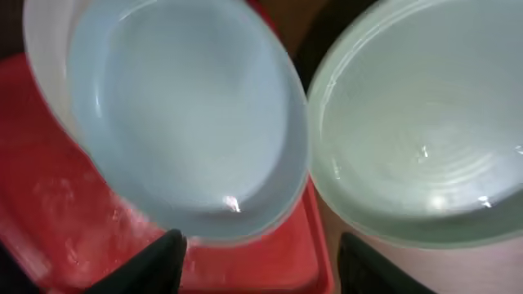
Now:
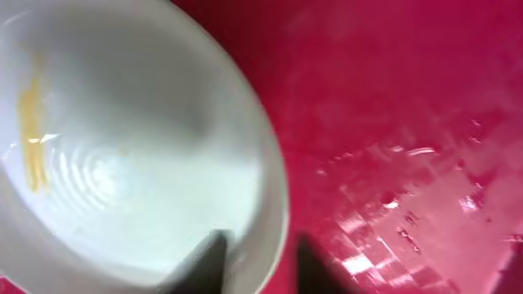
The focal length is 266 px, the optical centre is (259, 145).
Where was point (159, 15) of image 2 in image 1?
[95, 130]
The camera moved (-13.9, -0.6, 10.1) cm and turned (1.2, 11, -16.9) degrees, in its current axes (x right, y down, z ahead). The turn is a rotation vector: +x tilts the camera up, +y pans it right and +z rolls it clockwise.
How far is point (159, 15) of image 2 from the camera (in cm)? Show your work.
In image 1: (95, 130)
Lens distortion: small
Without the rotation = (95, 130) rotated by (-1.2, -11, 16.9) degrees = (29, 71)
Shift in x = 29 - 159 = -130 px
Pixels from centre = 29 - 259 = -230 px
Depth = (focal length * move right - pixels from centre * move ahead) / shift = (266 * (-13.9) - (-230) * 10.1) / (-130) = (-3697.4 - (-2323)) / (-130) = -1374.4 / (-130) = 10.6 cm
